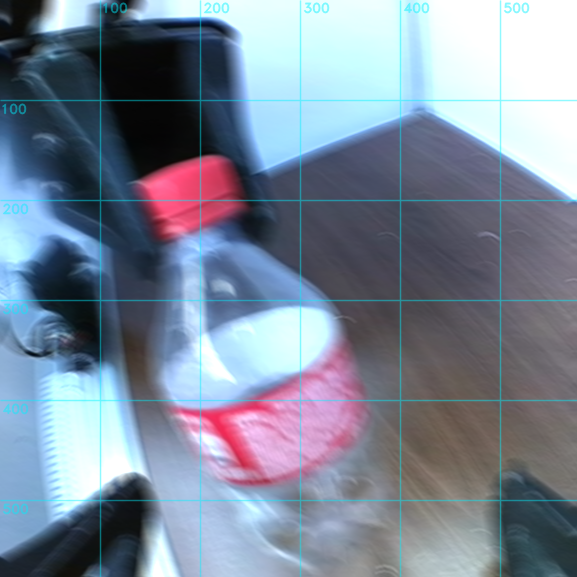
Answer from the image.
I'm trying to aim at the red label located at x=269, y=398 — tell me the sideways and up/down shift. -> Left 14 mm, up 17 mm.
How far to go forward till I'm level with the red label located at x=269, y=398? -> 23 mm.
